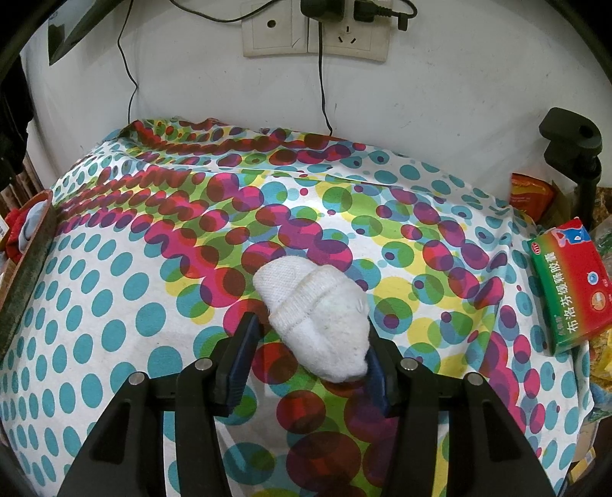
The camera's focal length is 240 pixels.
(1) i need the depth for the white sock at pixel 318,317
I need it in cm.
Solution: That's 9.8 centimeters.
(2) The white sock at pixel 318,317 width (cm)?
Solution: My estimate is 4.4 centimeters.
